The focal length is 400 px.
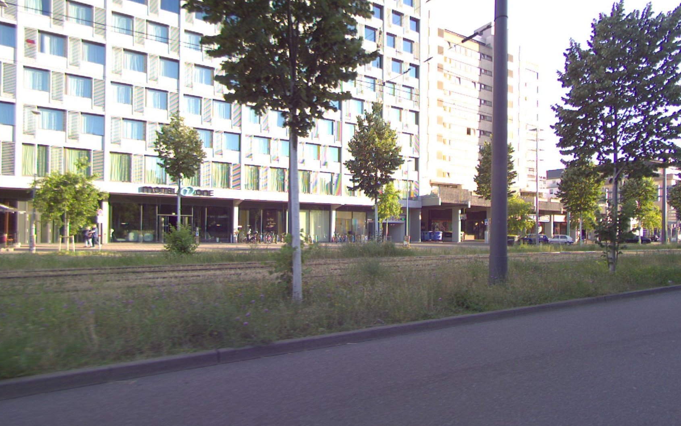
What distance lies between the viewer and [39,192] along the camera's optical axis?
23619 mm

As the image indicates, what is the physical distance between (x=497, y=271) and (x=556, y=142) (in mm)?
6116

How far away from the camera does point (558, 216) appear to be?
67.9 m

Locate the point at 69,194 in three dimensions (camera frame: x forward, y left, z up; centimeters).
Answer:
(2569, 1788, 117)

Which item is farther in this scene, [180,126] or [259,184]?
[259,184]

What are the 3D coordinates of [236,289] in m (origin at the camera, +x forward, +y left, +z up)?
(6.87, 1.82, -1.29)

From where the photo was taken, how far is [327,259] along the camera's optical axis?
1478 centimetres

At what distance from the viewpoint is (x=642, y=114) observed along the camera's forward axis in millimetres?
10665

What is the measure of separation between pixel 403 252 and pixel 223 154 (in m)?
24.1

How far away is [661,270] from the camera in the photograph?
1108 centimetres

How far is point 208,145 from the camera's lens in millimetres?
36770

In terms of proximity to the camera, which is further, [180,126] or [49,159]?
[49,159]

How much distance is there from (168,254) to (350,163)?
10.4 metres

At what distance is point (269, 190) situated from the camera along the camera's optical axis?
39802 mm

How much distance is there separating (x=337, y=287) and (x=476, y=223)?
62.5m

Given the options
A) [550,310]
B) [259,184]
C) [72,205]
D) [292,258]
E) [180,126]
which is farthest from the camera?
[259,184]

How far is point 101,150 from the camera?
32.2 m

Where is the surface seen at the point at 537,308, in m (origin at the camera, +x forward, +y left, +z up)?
(7.16, -3.51, -1.65)

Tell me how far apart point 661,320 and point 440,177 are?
5477cm

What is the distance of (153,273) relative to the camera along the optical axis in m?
10.1

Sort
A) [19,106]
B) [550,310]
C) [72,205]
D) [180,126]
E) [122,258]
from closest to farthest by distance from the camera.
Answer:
[550,310] → [122,258] → [180,126] → [72,205] → [19,106]

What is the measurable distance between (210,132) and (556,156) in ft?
103

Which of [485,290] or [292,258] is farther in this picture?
[485,290]
